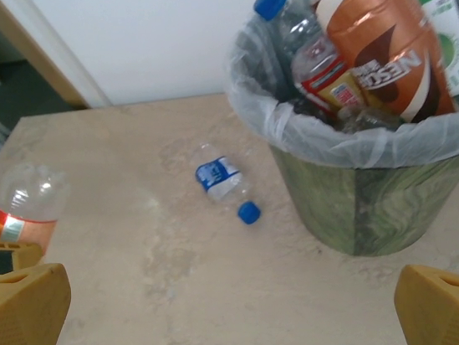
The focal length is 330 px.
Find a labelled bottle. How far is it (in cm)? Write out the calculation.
Pixel: (225, 184)
Endpoints: (211, 199), (240, 171)
Span in the image = √((240 − 211)² + (199 − 171)²) = 40 px
Actual span ≈ 6.3 cm
Depth = focal length × actual span ÷ span in the image = 330 × 6.3 ÷ 40 = 52.0 cm
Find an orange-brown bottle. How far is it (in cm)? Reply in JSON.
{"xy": [369, 12], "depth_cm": 20.3}
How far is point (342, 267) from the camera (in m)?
0.42
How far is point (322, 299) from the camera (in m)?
0.41
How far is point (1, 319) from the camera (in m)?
0.07
